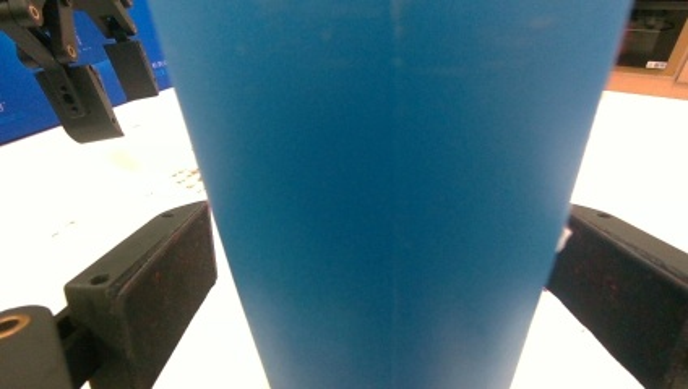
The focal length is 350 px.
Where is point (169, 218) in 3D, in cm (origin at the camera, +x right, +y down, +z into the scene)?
(-3.9, 0.5, 7.8)

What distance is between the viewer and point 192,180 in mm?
274

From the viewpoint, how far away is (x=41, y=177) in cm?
29.6

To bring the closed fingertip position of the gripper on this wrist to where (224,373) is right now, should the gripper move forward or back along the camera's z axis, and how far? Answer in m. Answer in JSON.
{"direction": "forward", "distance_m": 0.036}

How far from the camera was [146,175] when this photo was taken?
284 mm

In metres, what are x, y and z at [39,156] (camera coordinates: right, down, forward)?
(-0.285, -0.035, 0.328)

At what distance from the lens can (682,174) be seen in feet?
0.820

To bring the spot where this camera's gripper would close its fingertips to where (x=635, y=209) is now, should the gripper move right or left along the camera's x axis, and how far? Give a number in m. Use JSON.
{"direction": "right", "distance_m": 0.177}

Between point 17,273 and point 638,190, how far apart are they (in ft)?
1.300

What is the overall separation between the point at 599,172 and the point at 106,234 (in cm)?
34.7

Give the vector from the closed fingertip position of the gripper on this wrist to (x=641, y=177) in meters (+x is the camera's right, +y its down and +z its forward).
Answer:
(0.203, -0.018, 0.136)

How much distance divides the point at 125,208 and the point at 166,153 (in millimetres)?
80

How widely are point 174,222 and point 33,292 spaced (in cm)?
18.4

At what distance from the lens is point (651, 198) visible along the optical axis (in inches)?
9.04

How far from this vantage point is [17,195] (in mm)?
277

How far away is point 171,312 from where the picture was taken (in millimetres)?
68

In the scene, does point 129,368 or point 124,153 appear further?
point 124,153

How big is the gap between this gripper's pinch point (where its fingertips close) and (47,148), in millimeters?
380

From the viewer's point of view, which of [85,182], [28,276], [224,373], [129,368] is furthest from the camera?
[85,182]

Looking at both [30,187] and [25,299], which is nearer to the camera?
[25,299]

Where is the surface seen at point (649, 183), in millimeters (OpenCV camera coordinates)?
(212, -7, 242)

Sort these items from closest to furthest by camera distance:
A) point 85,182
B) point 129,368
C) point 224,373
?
point 129,368 < point 224,373 < point 85,182

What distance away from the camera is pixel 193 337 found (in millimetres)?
160

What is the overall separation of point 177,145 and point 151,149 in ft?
0.077

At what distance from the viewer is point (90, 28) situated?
38.4 centimetres

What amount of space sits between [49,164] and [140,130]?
81 mm
